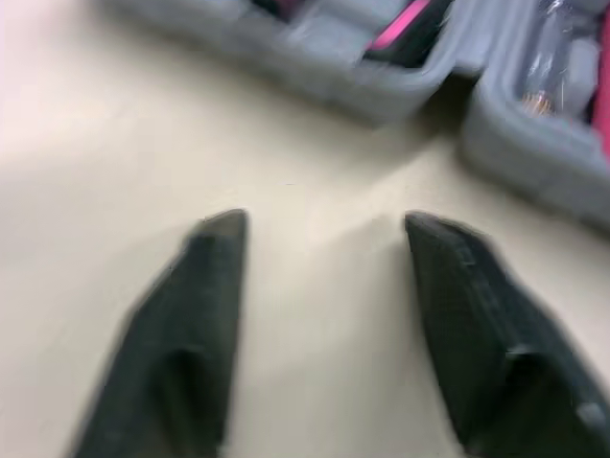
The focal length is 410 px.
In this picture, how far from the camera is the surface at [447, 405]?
84 mm

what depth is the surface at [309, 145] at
124 mm

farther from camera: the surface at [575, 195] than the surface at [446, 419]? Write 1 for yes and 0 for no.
1

